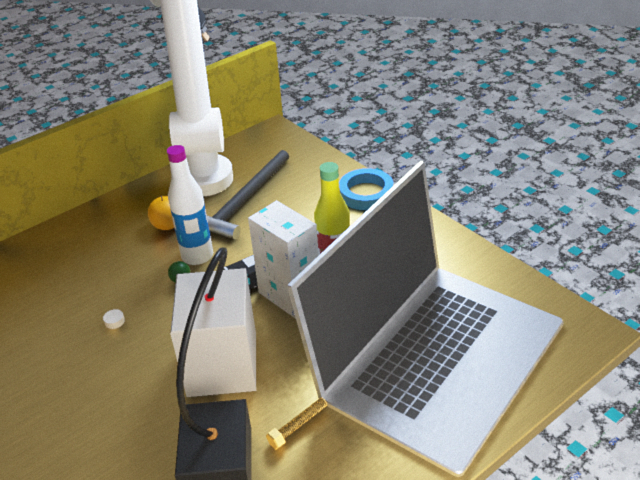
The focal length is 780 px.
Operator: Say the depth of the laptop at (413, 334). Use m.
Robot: about 1.26 m
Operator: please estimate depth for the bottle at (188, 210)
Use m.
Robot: about 1.36 m
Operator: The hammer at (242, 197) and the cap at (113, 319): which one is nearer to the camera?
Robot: the cap
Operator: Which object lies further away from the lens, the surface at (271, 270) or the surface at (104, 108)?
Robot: the surface at (104, 108)
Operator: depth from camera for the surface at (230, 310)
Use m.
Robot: about 1.13 m
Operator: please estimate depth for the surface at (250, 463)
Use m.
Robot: about 1.08 m
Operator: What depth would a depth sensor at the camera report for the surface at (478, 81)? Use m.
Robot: about 3.44 m
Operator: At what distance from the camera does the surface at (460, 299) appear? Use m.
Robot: about 1.31 m
